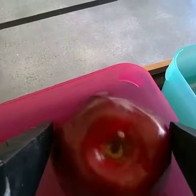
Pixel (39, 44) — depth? 50.2 in
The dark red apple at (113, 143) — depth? 3.5 in
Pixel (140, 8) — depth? 58.2 in
